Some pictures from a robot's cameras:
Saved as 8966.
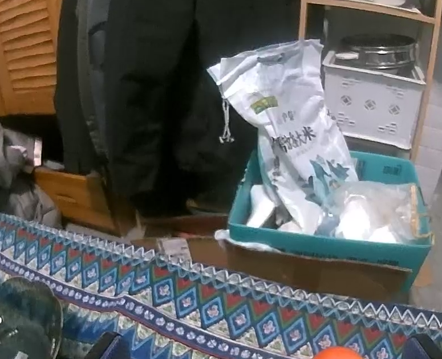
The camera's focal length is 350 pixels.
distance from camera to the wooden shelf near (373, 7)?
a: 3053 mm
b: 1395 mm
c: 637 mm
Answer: c
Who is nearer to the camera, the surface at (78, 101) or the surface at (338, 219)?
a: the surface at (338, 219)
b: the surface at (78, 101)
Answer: a
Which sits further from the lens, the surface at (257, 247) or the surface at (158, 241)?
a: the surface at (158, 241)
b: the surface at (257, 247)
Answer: a
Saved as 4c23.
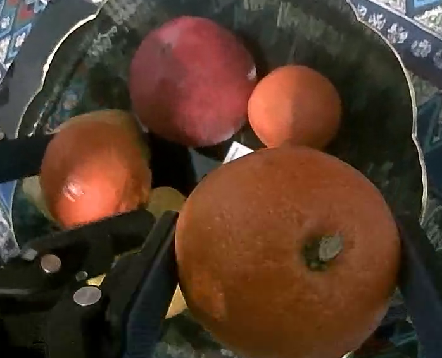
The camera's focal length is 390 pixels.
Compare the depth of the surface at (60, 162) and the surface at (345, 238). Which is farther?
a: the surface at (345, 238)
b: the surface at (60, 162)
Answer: b
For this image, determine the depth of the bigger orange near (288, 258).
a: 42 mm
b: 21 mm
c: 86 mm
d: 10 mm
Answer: c
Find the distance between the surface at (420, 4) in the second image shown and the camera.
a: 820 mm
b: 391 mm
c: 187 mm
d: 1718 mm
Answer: c
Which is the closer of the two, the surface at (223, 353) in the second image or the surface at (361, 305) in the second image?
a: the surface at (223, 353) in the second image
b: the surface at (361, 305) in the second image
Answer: b
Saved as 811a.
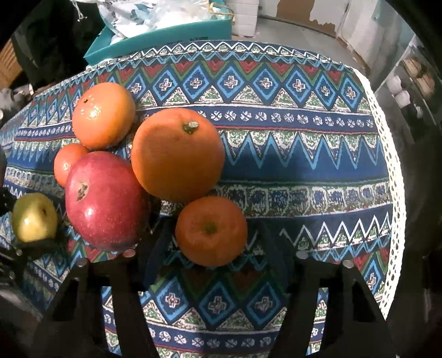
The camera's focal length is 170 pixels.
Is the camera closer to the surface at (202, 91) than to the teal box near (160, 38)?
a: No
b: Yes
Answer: b
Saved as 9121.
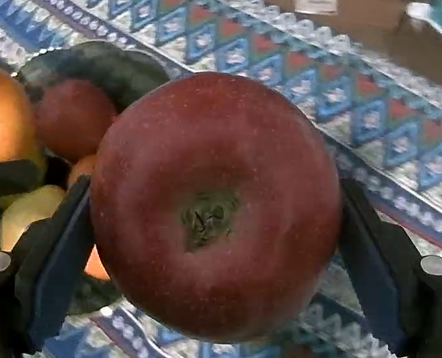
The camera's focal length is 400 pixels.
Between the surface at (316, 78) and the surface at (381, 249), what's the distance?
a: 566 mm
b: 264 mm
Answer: b
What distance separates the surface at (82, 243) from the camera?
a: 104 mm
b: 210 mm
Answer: a
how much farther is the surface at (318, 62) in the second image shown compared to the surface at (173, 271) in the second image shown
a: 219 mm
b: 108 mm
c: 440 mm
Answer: b
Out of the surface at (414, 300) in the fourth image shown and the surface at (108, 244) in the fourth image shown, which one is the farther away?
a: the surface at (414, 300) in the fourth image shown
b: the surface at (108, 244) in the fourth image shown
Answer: b
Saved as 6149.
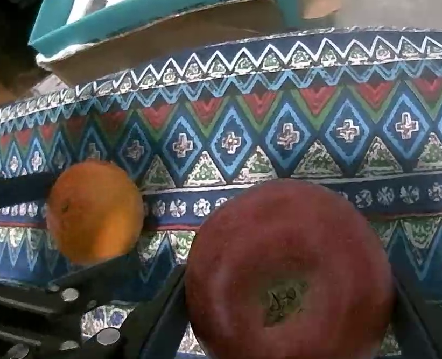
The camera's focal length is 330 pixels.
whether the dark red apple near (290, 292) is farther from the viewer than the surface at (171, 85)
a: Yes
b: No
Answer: b
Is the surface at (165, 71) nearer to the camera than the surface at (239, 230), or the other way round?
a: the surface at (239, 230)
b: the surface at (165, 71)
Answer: a
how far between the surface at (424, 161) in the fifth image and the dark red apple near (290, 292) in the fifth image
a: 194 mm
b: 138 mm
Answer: b
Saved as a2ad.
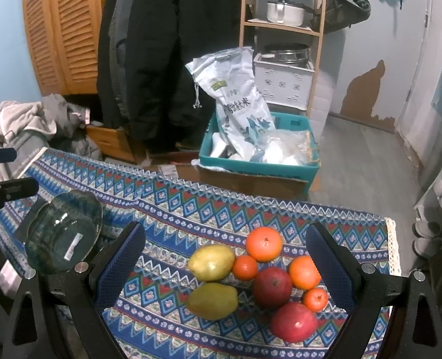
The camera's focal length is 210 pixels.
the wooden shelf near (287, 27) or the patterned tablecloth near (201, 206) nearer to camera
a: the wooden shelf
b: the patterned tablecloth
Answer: b
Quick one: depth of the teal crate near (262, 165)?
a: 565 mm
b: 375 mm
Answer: a
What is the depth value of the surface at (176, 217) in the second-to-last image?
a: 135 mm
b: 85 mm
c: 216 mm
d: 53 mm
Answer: c
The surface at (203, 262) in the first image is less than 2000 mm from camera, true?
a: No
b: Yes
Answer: b
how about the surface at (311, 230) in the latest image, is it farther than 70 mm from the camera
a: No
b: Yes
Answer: b
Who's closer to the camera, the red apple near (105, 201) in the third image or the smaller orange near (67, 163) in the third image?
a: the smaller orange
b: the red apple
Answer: b
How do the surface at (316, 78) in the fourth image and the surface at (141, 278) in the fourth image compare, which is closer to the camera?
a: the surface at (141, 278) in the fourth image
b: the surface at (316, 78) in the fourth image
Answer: a
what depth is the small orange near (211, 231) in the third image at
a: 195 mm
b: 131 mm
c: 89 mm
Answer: c
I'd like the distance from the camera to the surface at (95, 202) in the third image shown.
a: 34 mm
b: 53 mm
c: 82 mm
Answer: c
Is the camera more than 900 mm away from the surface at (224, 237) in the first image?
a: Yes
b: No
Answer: b
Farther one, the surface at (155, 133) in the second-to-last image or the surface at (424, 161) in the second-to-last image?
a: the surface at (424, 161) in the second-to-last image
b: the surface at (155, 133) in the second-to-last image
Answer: b
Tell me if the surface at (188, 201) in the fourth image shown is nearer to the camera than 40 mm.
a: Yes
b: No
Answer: b
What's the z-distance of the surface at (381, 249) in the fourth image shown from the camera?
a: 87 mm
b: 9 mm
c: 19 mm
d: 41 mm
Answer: a
